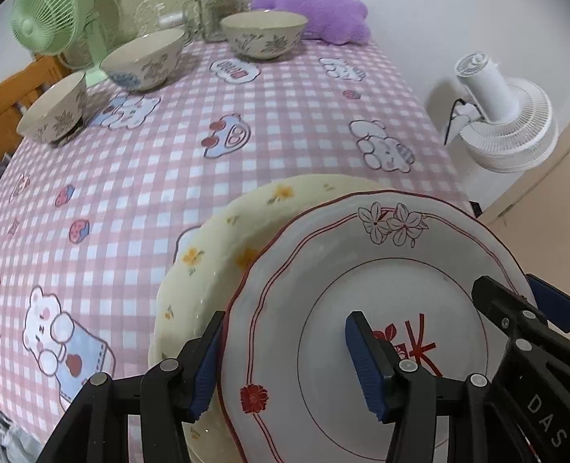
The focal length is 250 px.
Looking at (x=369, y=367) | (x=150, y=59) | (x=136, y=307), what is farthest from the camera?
(x=150, y=59)

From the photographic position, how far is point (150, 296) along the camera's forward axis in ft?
0.530

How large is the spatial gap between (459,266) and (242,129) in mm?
223

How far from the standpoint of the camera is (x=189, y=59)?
328 mm

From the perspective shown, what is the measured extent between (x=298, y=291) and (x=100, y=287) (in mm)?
162

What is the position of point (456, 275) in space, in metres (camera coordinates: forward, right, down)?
(0.124, 0.102, 0.024)

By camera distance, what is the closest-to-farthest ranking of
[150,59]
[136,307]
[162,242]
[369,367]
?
[369,367] → [136,307] → [162,242] → [150,59]

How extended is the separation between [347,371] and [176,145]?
0.241 metres

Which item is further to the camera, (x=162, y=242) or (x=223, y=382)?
(x=162, y=242)

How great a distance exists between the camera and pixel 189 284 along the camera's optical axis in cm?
12.3

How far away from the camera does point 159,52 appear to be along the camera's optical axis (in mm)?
218

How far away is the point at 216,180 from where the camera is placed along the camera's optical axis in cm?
20.9

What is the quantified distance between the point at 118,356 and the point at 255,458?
132mm

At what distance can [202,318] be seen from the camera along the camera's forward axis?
115 millimetres

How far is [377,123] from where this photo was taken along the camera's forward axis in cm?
25.8

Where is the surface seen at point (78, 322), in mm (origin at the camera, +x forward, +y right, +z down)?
(146, -169, 70)

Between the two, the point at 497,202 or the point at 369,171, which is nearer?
the point at 369,171

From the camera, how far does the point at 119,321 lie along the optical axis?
0.151 metres

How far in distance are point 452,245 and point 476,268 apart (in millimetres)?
22

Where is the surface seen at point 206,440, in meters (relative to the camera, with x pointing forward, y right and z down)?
(0.089, -0.040, 0.102)

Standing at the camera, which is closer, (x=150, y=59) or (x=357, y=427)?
(x=357, y=427)

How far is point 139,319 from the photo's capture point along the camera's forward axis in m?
0.153

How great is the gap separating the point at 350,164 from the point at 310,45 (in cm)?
30.2
